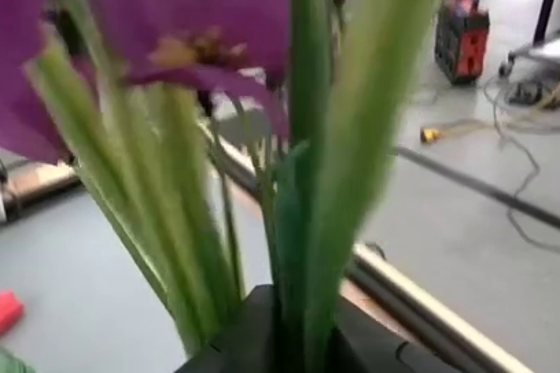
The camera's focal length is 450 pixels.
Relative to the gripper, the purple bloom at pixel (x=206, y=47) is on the left.
